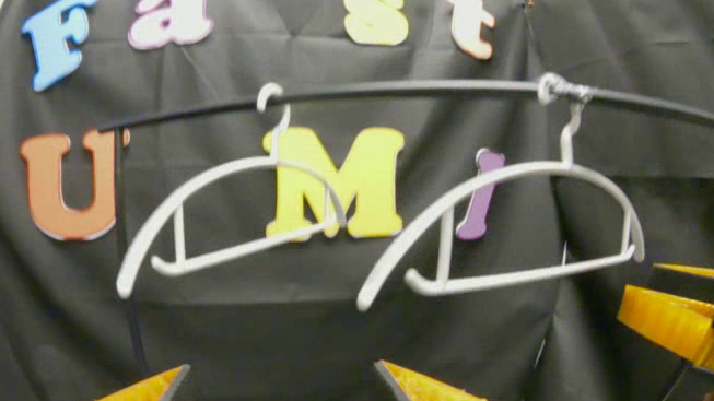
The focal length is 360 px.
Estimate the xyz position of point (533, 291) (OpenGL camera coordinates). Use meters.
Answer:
(0.542, -0.292, -0.916)

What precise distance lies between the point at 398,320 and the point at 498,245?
0.362 m

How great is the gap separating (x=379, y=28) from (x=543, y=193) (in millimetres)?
686

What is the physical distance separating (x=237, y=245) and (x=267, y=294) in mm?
142

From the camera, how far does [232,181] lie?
0.718m

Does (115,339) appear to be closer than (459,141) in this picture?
Yes

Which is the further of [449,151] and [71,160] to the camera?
[449,151]

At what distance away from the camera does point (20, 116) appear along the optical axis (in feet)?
1.695

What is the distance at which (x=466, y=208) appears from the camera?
34.88 inches

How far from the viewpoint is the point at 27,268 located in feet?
1.668

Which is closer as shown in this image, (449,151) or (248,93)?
(248,93)

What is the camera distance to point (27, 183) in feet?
1.768

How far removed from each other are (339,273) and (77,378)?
74.7cm

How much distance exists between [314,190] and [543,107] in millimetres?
771

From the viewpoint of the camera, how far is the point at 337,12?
0.756 meters

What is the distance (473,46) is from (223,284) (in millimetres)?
949

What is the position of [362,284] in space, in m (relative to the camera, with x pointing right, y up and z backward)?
(0.018, -0.225, -0.799)

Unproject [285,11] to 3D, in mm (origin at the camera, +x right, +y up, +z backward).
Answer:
(-148, 532, -724)

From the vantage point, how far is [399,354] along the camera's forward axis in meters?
0.844

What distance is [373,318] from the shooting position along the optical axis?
812 mm

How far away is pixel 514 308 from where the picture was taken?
909 millimetres
